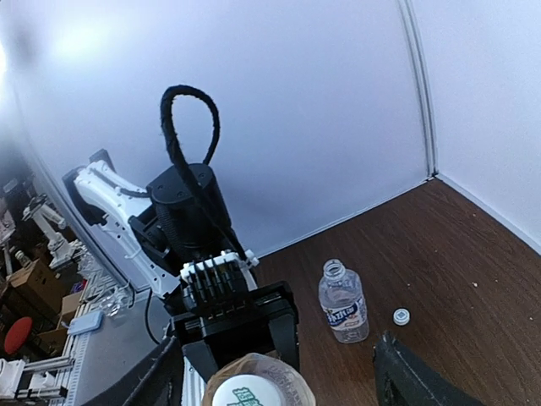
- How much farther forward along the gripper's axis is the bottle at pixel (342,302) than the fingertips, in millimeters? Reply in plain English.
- Around 241 millimetres to go.
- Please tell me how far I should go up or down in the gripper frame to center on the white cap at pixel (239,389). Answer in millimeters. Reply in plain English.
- Moving 23 millimetres down aligns it.
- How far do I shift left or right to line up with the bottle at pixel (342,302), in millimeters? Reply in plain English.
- 97 millimetres to the right, approximately.
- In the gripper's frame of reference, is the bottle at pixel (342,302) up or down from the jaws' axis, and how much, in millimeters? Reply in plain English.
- It's 207 millimetres down.
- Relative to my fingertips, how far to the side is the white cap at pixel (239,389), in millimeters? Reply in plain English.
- 16 millimetres to the left, approximately.
